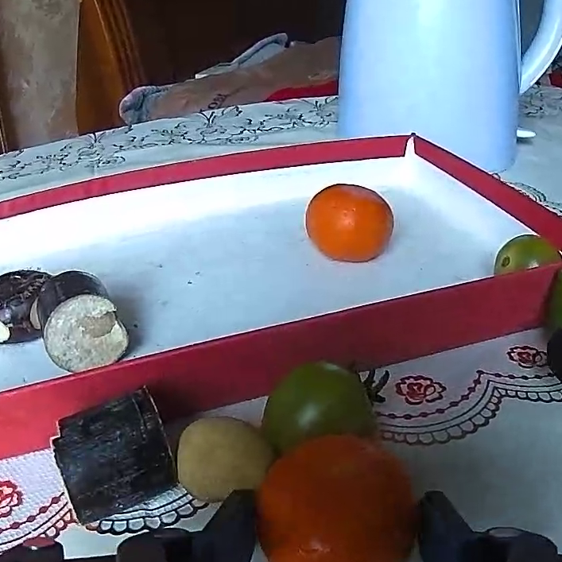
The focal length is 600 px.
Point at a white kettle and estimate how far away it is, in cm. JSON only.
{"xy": [432, 64], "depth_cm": 39.2}
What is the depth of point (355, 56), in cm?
41.4
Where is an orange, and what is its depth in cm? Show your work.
Pixel: (335, 501)
Endpoints: (259, 516), (416, 512)
Apparent span = sqrt((416 - 259)**2 + (516 - 512)**2) = 157 px
Actual span ~ 3.8 cm
Depth = focal length * actual span / apparent span = 600 * 3.8 / 157 = 14.5 cm
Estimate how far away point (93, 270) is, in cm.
30.1
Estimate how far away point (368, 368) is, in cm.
23.0
